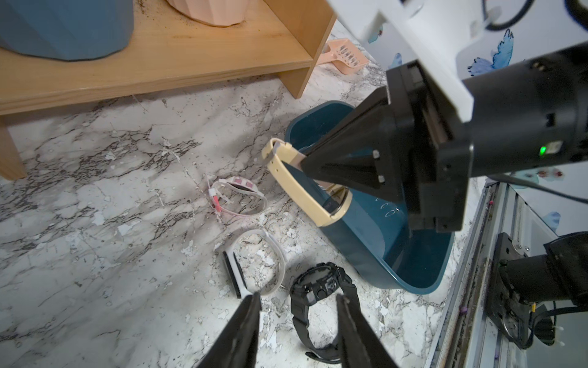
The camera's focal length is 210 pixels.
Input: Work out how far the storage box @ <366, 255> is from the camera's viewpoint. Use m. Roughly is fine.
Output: I'd estimate 0.23 meters.
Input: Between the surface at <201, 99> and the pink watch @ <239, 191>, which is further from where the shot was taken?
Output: That's the surface at <201, 99>.
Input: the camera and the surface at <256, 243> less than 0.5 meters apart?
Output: Yes.
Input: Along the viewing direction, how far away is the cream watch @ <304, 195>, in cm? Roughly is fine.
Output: Maybe 15 centimeters.
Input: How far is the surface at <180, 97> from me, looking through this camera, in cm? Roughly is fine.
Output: That's 28 centimeters.
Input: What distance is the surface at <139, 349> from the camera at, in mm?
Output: Around 165 millimeters.
